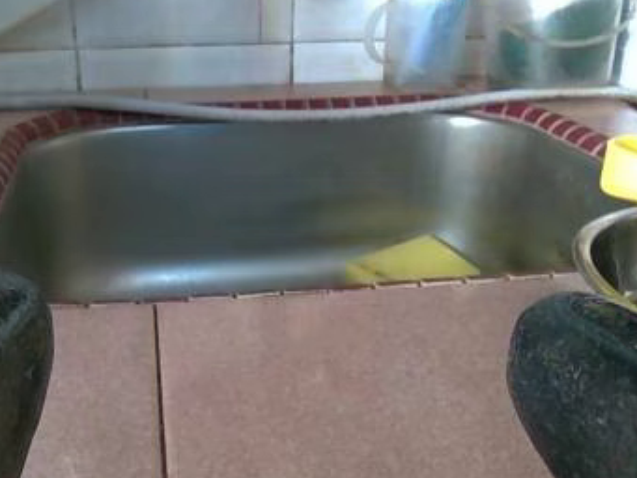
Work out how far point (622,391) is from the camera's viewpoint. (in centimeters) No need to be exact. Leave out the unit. 8
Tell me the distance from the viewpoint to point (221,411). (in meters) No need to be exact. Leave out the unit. 0.23
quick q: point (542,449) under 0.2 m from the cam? yep
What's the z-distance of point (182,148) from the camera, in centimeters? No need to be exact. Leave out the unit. 60
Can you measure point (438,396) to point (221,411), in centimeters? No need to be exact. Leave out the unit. 7
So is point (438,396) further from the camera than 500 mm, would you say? nope
